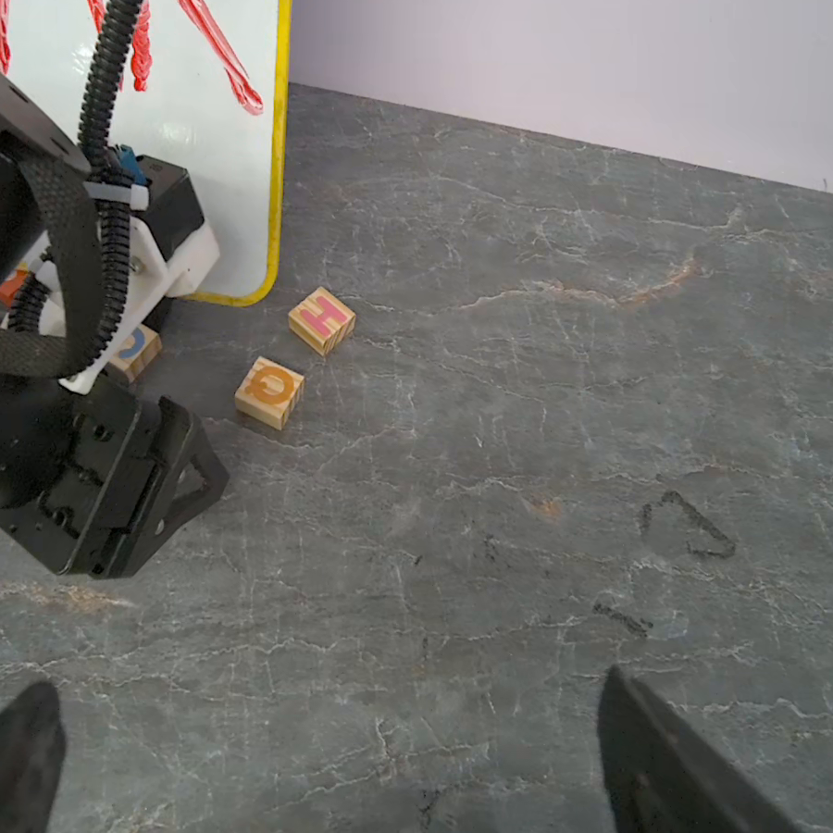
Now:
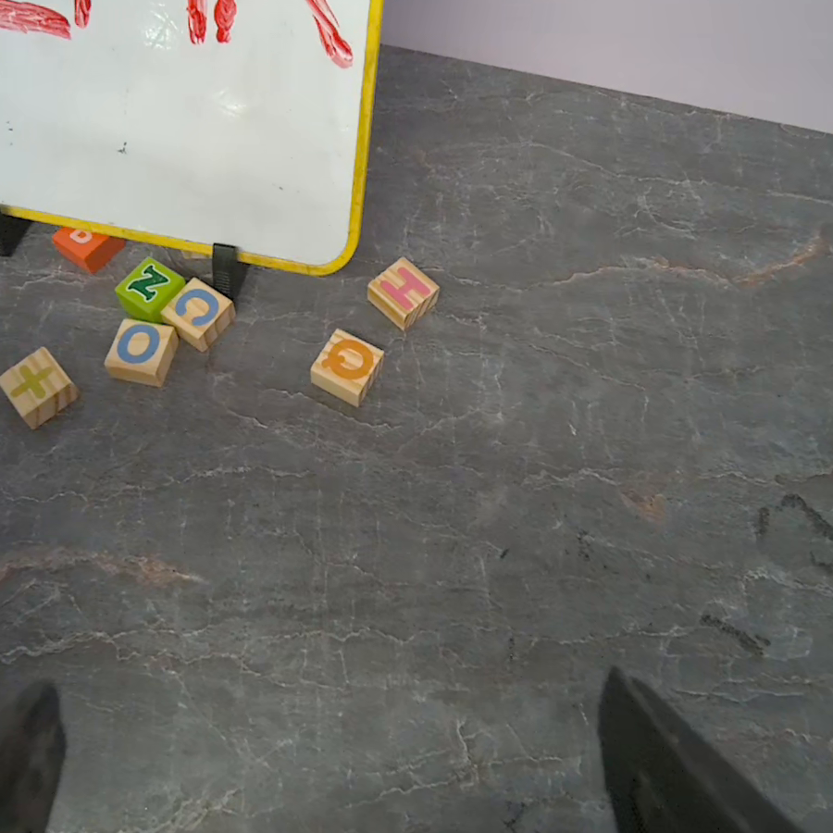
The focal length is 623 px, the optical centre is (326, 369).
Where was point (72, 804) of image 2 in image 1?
out of view
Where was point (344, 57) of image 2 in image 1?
[255, 106]
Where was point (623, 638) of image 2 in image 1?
[525, 630]
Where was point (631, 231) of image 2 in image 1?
[529, 257]
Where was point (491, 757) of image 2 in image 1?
[407, 750]
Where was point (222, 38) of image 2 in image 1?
[139, 87]
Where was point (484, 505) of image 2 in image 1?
[399, 516]
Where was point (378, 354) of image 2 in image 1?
[298, 379]
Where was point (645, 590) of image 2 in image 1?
[544, 585]
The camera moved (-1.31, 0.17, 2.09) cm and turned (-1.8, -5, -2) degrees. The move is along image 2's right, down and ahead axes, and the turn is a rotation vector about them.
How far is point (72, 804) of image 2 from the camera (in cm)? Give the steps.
Match in image 1: out of view, so can't triangulate
Depth by eye: about 25.1 cm
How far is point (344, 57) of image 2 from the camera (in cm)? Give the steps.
Match in image 1: (255, 106)
Lens distortion: small, but non-square pixels can throw off triangulation
Depth by eye: about 29.9 cm
